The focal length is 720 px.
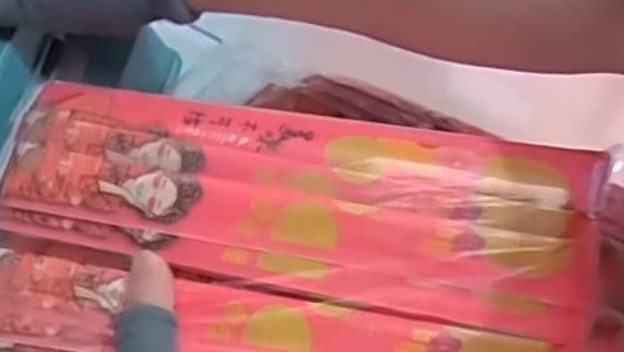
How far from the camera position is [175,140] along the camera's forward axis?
1.111 ft

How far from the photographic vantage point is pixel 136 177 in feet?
1.091

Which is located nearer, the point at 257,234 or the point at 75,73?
the point at 257,234

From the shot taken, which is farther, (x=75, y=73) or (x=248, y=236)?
(x=75, y=73)

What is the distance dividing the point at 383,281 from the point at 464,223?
0.044 meters

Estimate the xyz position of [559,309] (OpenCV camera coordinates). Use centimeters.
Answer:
(10.8, 5.8, 30.3)

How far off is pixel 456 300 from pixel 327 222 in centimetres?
6.7

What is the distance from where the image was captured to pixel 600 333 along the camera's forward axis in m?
0.346

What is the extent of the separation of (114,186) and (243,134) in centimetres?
6.2

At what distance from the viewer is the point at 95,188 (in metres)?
0.333

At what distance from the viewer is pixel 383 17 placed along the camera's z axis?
333 millimetres

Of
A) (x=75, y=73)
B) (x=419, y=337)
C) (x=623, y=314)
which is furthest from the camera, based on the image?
(x=75, y=73)

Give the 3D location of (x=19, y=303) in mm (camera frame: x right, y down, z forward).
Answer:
(-128, 57, 332)

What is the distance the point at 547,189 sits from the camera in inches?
12.59

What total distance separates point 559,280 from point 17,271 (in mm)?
242

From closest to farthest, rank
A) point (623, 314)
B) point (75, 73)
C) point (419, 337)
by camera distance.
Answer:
point (419, 337)
point (623, 314)
point (75, 73)

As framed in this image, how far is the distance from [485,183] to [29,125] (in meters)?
0.213

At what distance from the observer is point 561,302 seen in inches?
11.94

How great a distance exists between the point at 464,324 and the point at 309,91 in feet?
0.575

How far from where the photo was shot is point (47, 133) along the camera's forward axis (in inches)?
13.62

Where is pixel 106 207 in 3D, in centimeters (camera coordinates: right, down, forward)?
(-9.0, 1.5, 33.2)

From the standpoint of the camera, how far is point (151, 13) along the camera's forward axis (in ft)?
1.154
